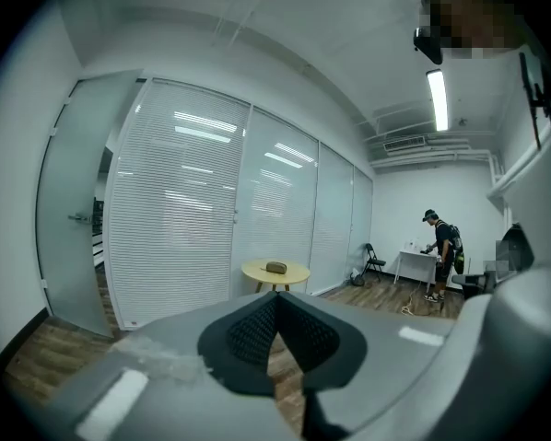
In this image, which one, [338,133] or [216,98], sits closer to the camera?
[216,98]

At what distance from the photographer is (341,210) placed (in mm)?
2261

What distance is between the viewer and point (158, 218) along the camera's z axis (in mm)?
922

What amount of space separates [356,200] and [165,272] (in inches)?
123.29

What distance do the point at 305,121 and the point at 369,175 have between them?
7.454ft

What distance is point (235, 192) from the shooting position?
1280 mm

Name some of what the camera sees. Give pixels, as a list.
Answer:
- person [444, 258]

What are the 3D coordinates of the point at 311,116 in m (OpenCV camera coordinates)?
(0.543, -1.550, 1.755)

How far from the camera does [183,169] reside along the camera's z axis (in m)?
1.016

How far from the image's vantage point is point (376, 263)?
2.606 m

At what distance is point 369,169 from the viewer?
290.2cm

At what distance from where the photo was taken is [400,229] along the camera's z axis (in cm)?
262.3

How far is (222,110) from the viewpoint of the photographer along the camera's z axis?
1.136 m

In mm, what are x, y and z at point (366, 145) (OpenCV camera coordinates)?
(2226, -1836, 2832)

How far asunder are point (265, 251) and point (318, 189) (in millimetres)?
1137

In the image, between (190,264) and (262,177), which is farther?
(262,177)

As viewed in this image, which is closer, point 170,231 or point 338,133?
point 170,231

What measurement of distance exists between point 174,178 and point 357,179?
3.057 metres
